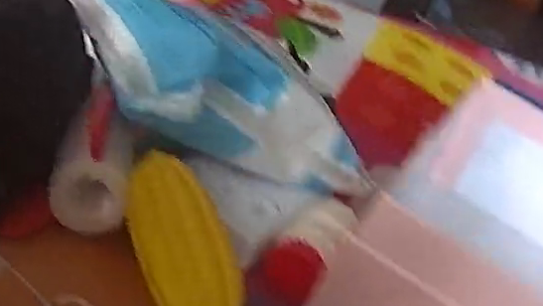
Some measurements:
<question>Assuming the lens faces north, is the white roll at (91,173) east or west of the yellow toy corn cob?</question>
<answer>West.</answer>
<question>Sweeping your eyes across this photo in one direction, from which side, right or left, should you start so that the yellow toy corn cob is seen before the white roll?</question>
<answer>Right.</answer>
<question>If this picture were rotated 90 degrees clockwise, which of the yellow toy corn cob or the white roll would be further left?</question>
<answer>The yellow toy corn cob.</answer>
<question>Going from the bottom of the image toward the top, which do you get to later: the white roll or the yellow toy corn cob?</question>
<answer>The white roll.</answer>
